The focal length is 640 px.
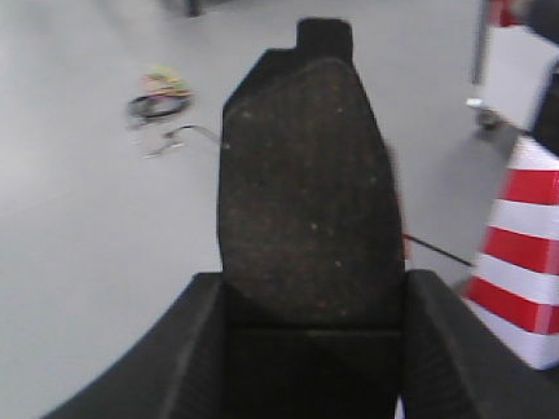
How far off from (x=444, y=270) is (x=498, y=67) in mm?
611

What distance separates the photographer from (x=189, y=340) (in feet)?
0.319

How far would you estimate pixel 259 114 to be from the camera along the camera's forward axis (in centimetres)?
12.8

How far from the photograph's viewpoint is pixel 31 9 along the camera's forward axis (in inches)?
116.15

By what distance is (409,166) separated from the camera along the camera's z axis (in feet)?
5.845

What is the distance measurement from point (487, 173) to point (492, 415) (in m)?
1.733

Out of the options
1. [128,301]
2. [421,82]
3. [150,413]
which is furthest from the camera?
[421,82]

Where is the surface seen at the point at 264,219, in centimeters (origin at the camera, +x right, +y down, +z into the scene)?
(-0.3, 0.2, 12.4)

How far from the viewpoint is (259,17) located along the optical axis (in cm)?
263.6

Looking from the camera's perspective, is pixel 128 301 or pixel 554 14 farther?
pixel 128 301

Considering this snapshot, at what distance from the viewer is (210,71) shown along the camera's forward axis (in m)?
2.319

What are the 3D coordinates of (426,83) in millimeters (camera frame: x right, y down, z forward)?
(497, -427, 2114)

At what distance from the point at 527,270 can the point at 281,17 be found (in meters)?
1.844

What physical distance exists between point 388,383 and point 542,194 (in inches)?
37.26

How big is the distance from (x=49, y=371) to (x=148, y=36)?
1610 mm

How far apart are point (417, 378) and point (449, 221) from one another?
154.2cm

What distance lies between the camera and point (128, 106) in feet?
7.157

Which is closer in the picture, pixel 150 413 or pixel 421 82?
pixel 150 413

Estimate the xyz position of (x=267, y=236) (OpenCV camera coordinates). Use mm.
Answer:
(-2, 5, 122)

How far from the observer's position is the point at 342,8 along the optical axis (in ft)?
8.630

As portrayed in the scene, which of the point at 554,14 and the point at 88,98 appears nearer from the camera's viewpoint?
the point at 554,14

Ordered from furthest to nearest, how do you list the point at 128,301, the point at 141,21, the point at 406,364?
1. the point at 141,21
2. the point at 128,301
3. the point at 406,364

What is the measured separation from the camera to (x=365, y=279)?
0.118 m
